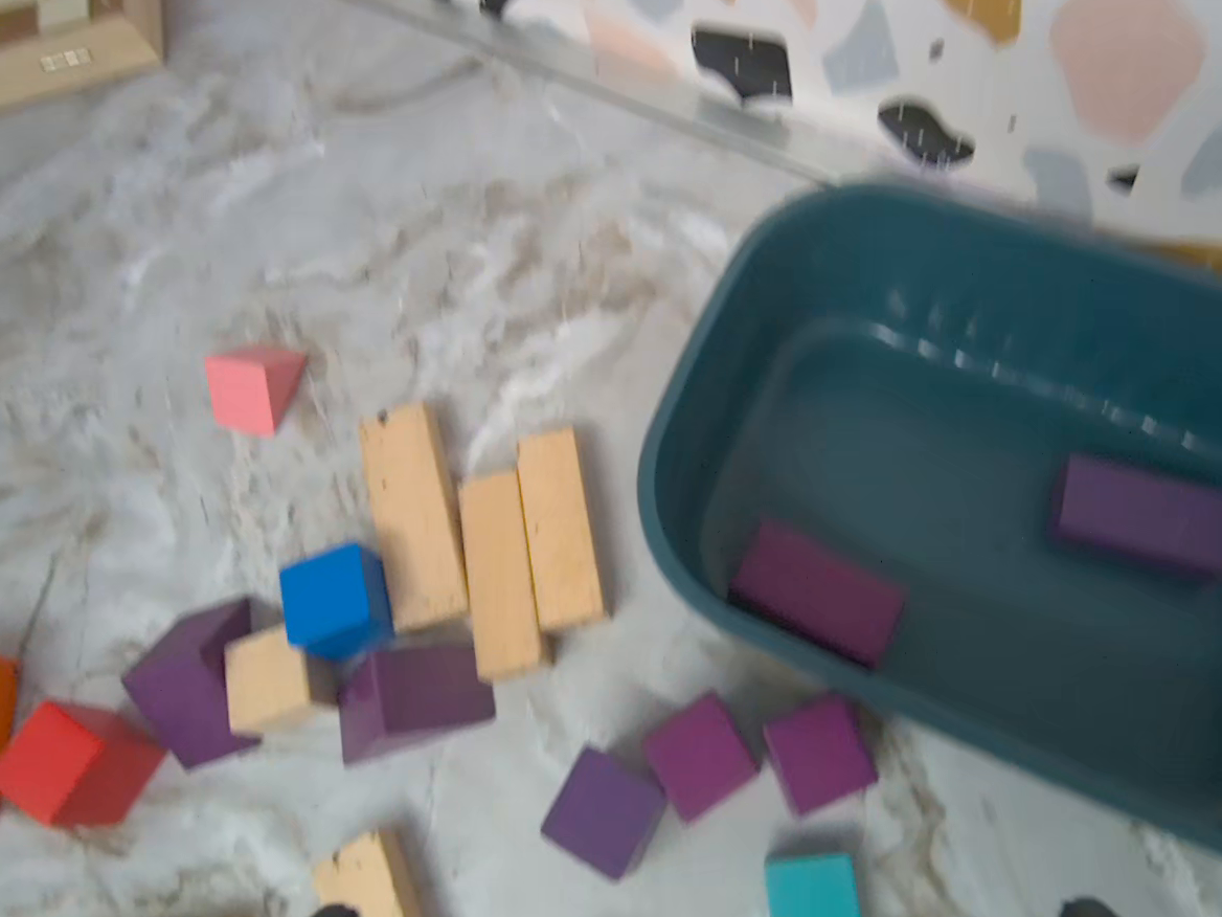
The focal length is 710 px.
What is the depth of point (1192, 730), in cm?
24.5
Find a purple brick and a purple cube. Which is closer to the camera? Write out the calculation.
Purple brick: at (695, 750), depth ≈ 22.7 cm
Purple cube: at (799, 584), depth ≈ 25.3 cm
Comparison: 22.7 < 25.3
Closer: purple brick
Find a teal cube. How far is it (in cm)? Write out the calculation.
Location: (813, 886)
Opposite edges: (770, 916), (860, 907)
Size in the image = √((860 − 770)² + (916 − 907)²) = 90 px
Physical size ≈ 2.8 cm
Distance from the camera = focal length × physical size ÷ size in the image = 710 × 2.8 ÷ 90 = 22.1 cm
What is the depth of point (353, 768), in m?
0.261
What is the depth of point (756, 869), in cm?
24.1
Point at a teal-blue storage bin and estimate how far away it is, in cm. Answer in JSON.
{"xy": [931, 344], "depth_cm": 29.4}
